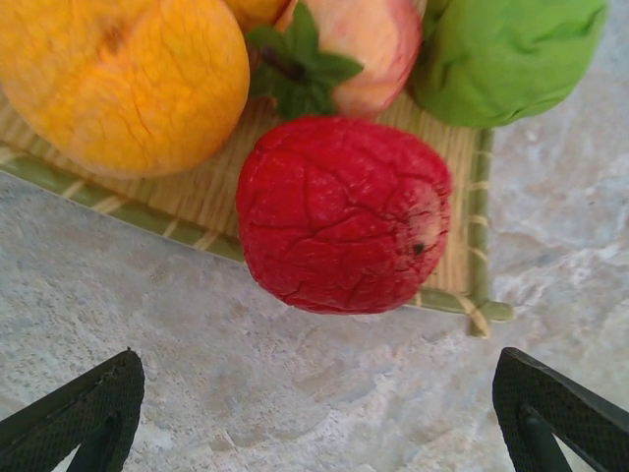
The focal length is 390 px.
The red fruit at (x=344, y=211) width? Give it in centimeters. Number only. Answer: 6.6
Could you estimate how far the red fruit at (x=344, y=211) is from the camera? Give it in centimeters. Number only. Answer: 9.7
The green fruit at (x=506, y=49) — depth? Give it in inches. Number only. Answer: 5.4
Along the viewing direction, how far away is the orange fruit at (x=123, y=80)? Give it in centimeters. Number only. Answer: 9.1
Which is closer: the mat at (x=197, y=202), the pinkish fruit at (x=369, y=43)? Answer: pinkish fruit
